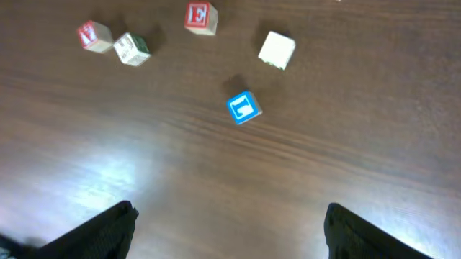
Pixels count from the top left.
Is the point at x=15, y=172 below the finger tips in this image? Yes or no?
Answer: No
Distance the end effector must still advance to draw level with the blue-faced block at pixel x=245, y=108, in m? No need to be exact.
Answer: 0.19 m
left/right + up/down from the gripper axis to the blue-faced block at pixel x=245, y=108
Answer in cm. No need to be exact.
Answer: 2 cm to the right, then 2 cm down
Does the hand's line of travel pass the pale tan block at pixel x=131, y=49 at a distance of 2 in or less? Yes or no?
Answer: No
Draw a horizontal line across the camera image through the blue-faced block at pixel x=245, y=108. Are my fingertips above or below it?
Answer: Below
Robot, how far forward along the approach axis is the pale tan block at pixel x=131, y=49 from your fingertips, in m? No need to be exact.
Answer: 0.26 m
